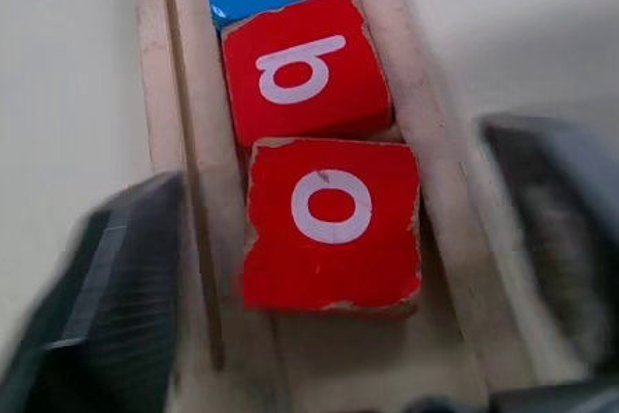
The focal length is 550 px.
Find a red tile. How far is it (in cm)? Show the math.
Location: (333, 203)
Opposite edges: (330, 310), (336, 140)
Span in the image = √((336 − 330)² + (310 − 140)²) = 170 px
True span ≈ 2.9 cm
Depth = focal length × true span ÷ span in the image = 550 × 2.9 ÷ 170 = 9.4 cm
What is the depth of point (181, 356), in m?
0.09
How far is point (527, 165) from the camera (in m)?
0.08
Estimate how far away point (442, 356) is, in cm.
9.0
